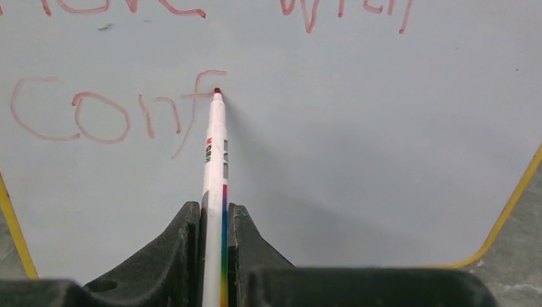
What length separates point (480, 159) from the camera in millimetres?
274

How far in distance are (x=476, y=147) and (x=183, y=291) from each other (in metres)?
0.236

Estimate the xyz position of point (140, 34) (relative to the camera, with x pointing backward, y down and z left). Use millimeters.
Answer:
(-185, -57, 62)

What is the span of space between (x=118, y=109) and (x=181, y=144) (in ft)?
0.131

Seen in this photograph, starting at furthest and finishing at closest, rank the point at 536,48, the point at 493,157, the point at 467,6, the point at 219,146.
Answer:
the point at 493,157 → the point at 536,48 → the point at 467,6 → the point at 219,146

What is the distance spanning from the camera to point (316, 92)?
221 mm

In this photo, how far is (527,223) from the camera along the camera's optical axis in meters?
0.413

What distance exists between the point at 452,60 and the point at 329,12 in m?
0.079

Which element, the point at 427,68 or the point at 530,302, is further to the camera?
the point at 530,302

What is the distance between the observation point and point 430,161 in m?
0.266

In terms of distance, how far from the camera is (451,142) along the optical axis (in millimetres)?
261

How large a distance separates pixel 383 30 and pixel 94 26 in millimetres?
142

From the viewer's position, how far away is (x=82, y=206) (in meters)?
0.232

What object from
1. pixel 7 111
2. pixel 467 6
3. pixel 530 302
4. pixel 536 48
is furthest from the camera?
pixel 530 302

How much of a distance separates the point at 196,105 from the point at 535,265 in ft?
1.224

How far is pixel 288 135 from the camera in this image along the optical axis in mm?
233

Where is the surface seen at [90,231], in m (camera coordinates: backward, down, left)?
(-0.243, 0.050, 0.116)

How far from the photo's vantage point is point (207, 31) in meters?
0.191

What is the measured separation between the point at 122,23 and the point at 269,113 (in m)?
0.089

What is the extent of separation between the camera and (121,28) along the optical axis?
181 mm

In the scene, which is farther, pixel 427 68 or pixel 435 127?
pixel 435 127

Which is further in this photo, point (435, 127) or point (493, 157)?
point (493, 157)

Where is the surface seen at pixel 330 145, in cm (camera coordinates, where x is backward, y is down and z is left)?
(-24.3, -0.4, -3.5)
